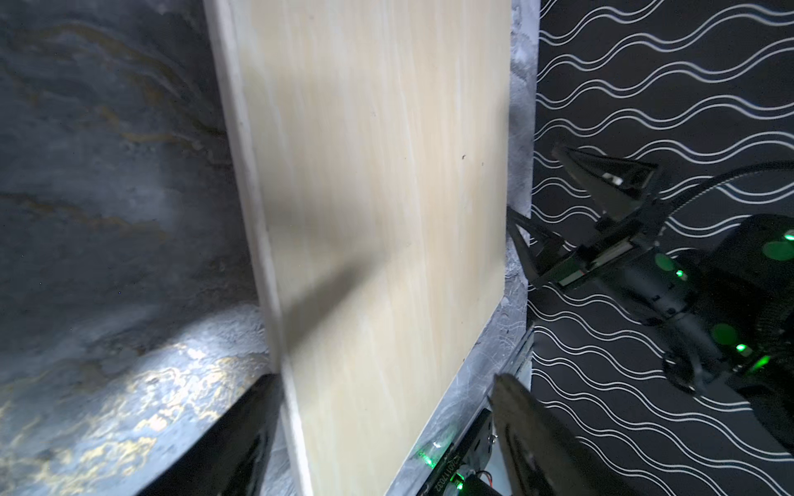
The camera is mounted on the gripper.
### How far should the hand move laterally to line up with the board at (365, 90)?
0.012 m to the left

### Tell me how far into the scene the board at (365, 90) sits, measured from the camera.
Approx. 0.124 m

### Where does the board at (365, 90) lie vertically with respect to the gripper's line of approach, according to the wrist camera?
0.086 m up

